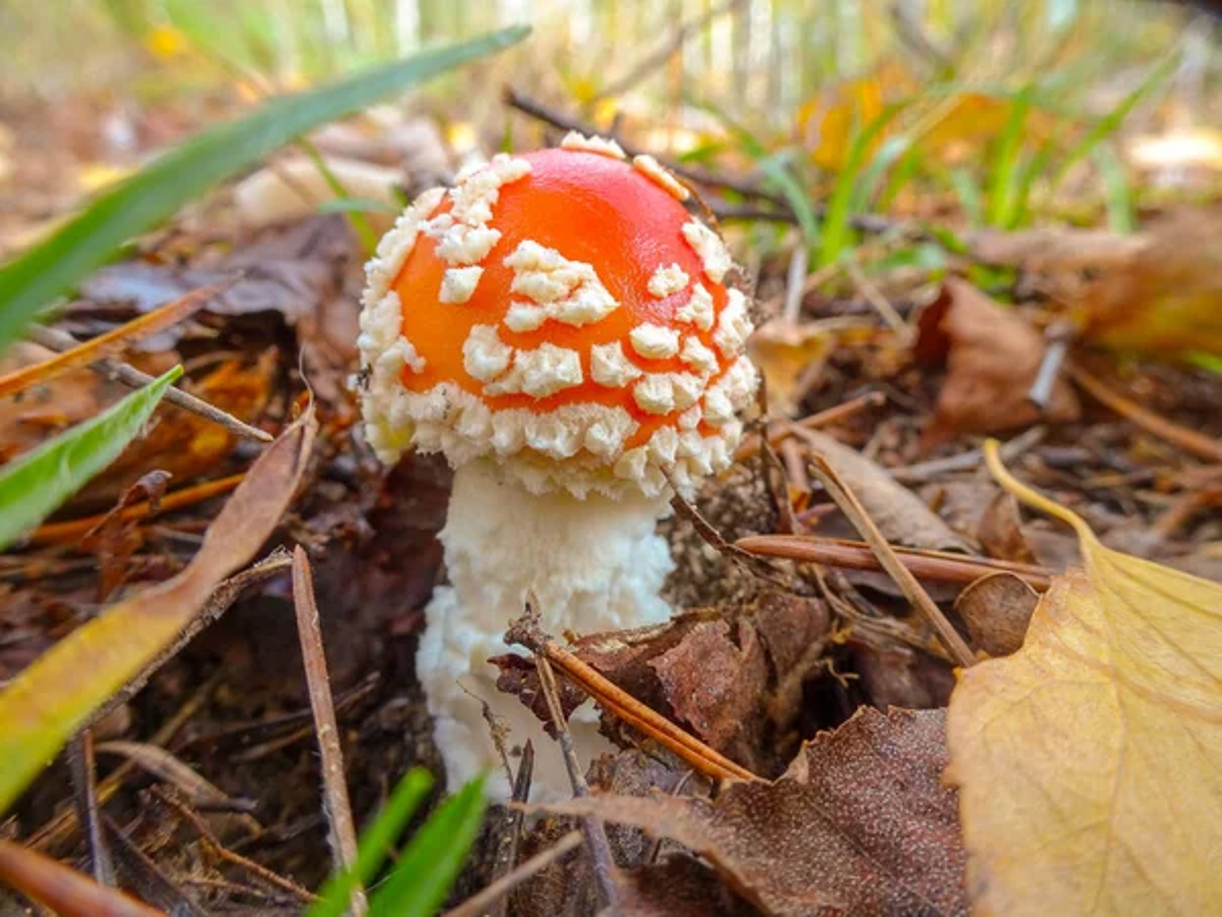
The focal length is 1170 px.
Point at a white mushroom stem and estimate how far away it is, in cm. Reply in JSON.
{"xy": [493, 589], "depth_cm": 14.9}
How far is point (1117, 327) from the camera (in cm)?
22.1
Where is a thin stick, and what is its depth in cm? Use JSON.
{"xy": [907, 555], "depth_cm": 14.7}
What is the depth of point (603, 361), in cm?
12.5
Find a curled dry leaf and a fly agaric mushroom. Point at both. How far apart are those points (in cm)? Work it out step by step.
Curled dry leaf: pixel (984, 365), depth ≈ 20.8 cm
Fly agaric mushroom: pixel (550, 404), depth ≈ 12.7 cm
Gap in the image plane ≈ 7.4 cm
Depth gap = 20.8 − 12.7 = 8.1 cm
Total distance = √(gap in the image plane² + depth gap²) = √(7.4² + 8.1²) = 11.0 cm
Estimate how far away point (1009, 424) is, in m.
0.210
